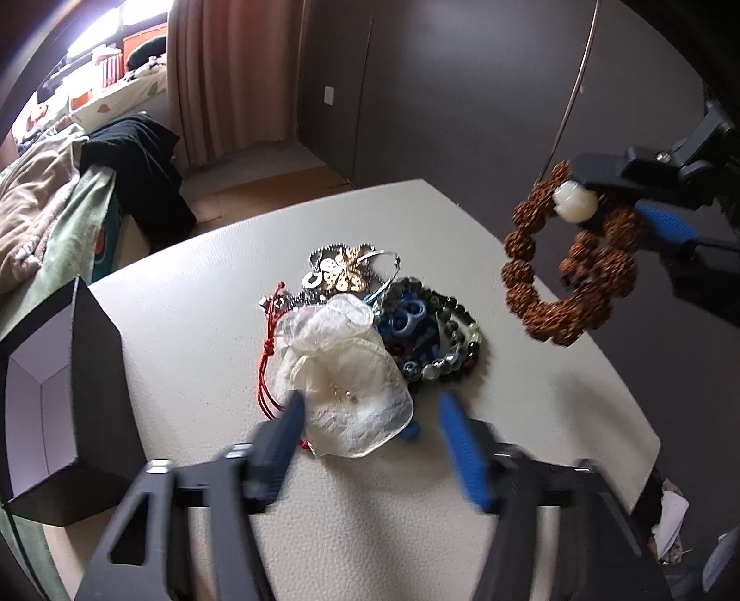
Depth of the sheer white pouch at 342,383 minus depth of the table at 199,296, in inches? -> -1.4
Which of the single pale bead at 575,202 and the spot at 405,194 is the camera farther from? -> spot at 405,194
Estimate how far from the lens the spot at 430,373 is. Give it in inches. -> 5.5
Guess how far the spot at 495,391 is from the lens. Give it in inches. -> 6.0
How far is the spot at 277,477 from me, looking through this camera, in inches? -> 2.5
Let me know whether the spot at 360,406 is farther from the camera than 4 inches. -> yep
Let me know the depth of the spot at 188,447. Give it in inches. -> 4.5
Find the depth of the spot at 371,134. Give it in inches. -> 33.6
